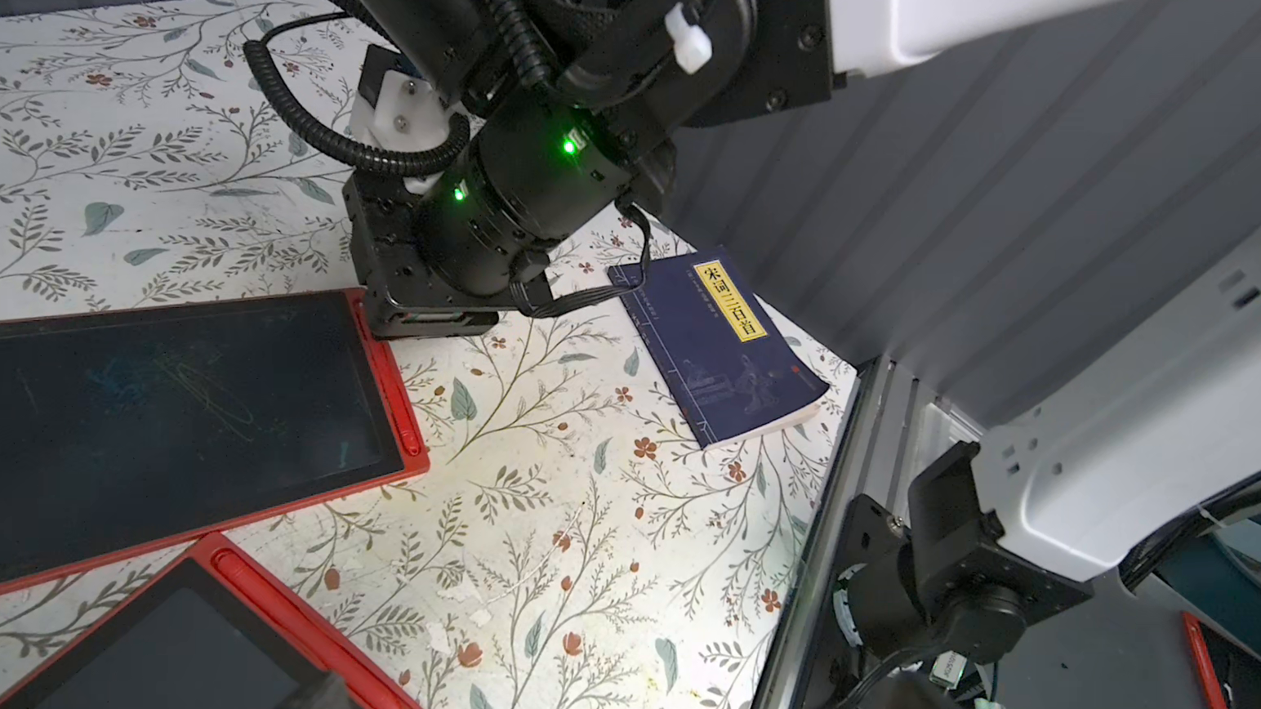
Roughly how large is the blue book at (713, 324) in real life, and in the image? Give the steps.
Physical size ≈ 18.3 cm
Edges: (675, 257), (772, 430)
Size in pixels = √((772 − 675)² + (430 − 257)²) = 198 px
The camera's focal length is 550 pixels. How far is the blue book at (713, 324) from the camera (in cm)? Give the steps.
Depth = focal length × physical size / size in pixels = 550 × 18.3 / 198 = 50.8 cm
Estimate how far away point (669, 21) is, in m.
0.143
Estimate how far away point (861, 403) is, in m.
0.552
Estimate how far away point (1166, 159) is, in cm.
41.6
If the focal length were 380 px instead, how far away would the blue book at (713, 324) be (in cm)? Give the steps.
Depth = focal length × physical size / size in pixels = 380 × 18.3 / 198 = 35.1 cm
